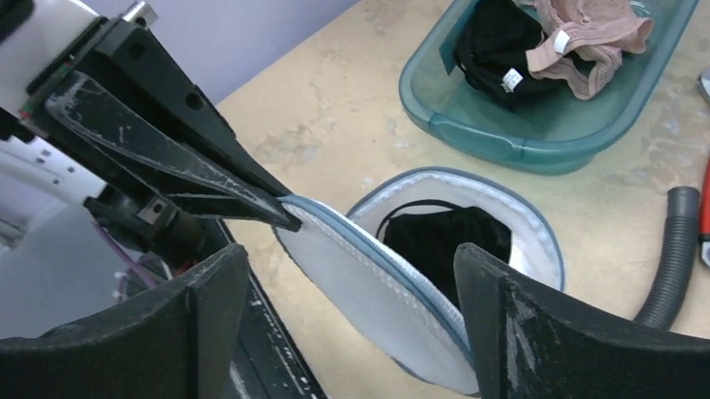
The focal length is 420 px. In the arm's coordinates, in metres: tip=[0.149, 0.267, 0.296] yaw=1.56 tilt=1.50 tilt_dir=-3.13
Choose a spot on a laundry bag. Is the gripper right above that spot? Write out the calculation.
Laundry bag: pixel (437, 206)
Spot straight below the gripper: (386, 299)
Offset right in the image ≈ 0.017 m
Offset up in the image ≈ 0.124 m
Image right, in the arm's axes = (cos(yaw), sin(yaw)) = (cos(1.56), sin(1.56)) = (0.011, 1.000)
Image up, in the arm's axes = (-sin(yaw), cos(yaw)) = (-1.000, 0.011)
Move = offset right × image right + offset up × image up = 0.017 × (0.011, 1.000) + 0.124 × (-1.000, 0.011) = (-0.124, 0.018) m
Target = tip + move = (0.149, 0.267) + (-0.124, 0.018) = (0.025, 0.285) m
Length of the move = √((-0.124)² + 0.018²) = 0.125 m
Lined up (within 0.02 m)? 0.125 ≥ 0.02, so no
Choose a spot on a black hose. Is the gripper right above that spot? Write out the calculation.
Black hose: pixel (659, 311)
Spot straight below the gripper: (386, 299)
Offset right in the image ≈ 0.176 m
Offset up in the image ≈ 0.049 m (measured in the arm's xy plane; from this camera angle, the point appears below the landing spot)
Image right, in the arm's axes = (cos(yaw), sin(yaw)) = (cos(1.56), sin(1.56)) = (0.011, 1.000)
Image up, in the arm's axes = (-sin(yaw), cos(yaw)) = (-1.000, 0.011)
Move = offset right × image right + offset up × image up = 0.176 × (0.011, 1.000) + 0.049 × (-1.000, 0.011) = (-0.047, 0.177) m
Target = tip + move = (0.149, 0.267) + (-0.047, 0.177) = (0.102, 0.444) m
Length of the move = √((-0.047)² + 0.177²) = 0.183 m
Lined up (within 0.02 m)? 0.183 ≥ 0.02, so no
